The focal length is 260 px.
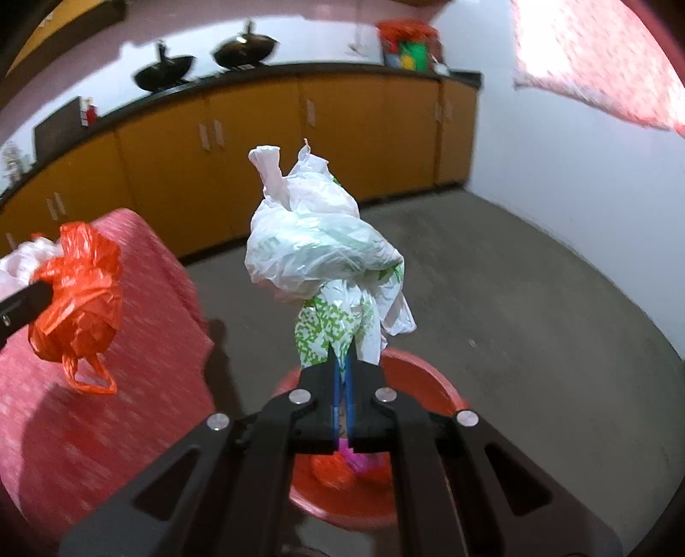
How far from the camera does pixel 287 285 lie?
130 mm

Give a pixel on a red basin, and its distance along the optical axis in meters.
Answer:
(433,385), 0.360 meters

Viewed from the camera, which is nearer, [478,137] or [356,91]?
[356,91]

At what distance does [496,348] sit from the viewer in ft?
2.240

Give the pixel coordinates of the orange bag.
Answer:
(77, 287)

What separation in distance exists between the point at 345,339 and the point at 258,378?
2.139ft

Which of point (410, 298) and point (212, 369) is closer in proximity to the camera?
point (212, 369)

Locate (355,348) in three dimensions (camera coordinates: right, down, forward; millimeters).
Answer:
(6, 29, 109)

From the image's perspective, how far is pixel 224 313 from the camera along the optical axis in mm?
863

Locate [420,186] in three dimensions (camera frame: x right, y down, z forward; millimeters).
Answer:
(470, -560, 1449)

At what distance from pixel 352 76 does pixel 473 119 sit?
3.003ft

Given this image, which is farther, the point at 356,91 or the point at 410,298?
the point at 356,91

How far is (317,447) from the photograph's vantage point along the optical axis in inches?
2.56

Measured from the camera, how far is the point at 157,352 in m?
0.309

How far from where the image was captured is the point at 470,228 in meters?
1.248

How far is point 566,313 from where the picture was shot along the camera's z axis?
748mm

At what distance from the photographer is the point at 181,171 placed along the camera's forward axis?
2.728ft

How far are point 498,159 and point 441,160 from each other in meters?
0.404

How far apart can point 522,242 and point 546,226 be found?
281 mm
